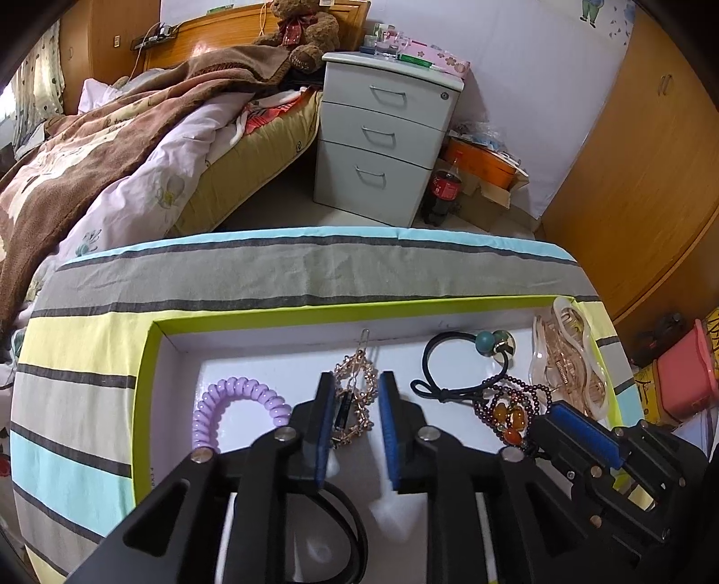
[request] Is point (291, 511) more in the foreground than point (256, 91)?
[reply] Yes.
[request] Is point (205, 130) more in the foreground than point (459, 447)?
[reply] No.
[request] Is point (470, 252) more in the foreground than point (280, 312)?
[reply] No.
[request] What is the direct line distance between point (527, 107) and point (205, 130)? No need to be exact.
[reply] I get 119 cm.
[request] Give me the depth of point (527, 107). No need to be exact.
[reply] Its depth is about 76 cm.
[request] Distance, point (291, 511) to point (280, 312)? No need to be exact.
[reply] My estimate is 9 cm.
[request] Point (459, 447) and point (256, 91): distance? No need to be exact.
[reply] Approximately 89 cm.
